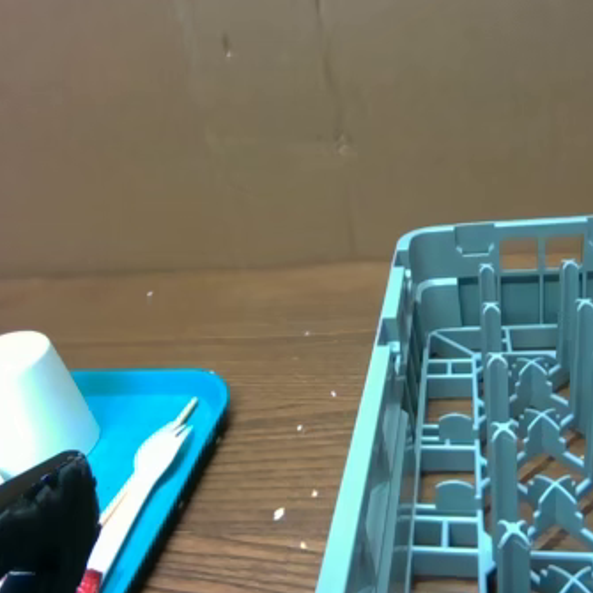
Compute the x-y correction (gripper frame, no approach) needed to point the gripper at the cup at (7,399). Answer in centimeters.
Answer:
left 22.6 cm; down 14.8 cm
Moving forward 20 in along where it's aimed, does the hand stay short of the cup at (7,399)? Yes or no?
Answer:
no
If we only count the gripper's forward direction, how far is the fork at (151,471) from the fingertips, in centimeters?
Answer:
20.3 cm
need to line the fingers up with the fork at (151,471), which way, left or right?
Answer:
left
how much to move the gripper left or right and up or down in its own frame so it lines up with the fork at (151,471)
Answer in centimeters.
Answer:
left 13.7 cm; down 19.2 cm
